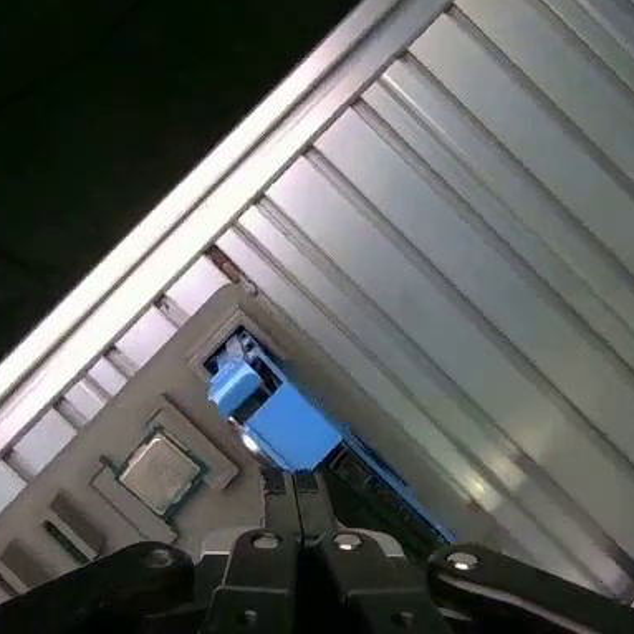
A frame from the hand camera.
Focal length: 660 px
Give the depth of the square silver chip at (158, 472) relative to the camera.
34.6 centimetres

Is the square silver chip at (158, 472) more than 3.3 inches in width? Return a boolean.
false

